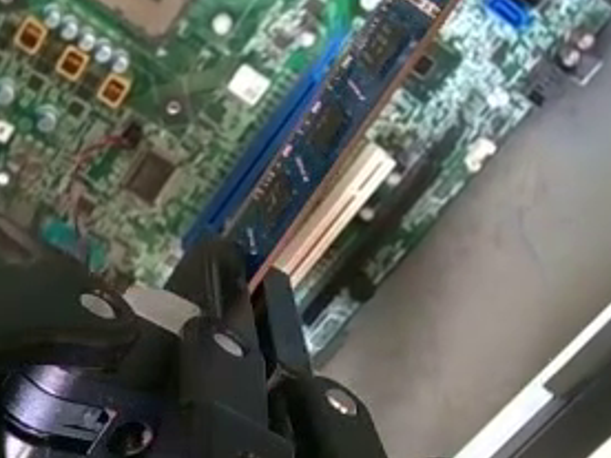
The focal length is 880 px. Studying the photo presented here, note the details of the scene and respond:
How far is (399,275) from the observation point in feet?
1.281

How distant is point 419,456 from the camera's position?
30.8 centimetres

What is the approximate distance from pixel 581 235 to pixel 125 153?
0.574ft

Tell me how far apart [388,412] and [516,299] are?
0.067 m

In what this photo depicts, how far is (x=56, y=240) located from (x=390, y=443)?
16.2 cm

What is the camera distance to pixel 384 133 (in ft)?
1.207

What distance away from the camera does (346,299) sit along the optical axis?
1.298 feet

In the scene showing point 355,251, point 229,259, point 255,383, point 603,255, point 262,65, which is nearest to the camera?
point 255,383

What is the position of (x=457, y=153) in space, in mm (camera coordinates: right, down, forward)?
(61, -30, 375)

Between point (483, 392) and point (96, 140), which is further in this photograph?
point (96, 140)

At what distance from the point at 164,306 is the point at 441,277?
0.245 meters

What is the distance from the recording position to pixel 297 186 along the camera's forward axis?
162 mm

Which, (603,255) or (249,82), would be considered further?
(249,82)

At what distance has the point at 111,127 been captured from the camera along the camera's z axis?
0.351m

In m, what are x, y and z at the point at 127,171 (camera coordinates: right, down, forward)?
(-0.073, -0.024, 0.359)

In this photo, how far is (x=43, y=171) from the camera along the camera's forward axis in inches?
13.90

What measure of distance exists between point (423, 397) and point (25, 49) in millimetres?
197

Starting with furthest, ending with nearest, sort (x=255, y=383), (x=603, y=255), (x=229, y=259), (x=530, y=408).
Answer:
1. (x=603, y=255)
2. (x=530, y=408)
3. (x=229, y=259)
4. (x=255, y=383)

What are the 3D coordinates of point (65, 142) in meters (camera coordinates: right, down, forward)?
(-0.097, -0.035, 0.351)

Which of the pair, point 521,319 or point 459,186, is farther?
point 459,186

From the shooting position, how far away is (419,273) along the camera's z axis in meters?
0.378

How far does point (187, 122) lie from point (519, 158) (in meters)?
0.133

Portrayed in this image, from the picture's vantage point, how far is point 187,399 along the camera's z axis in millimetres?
105
